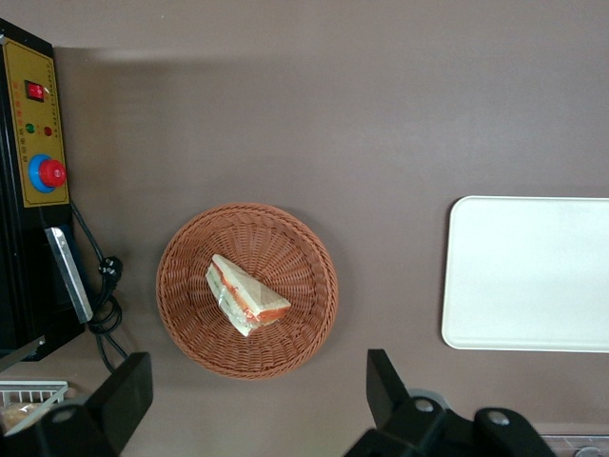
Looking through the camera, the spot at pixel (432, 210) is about 61.3 cm away.
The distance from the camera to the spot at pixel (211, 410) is 68.2 cm.
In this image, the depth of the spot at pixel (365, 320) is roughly 64.5 cm.
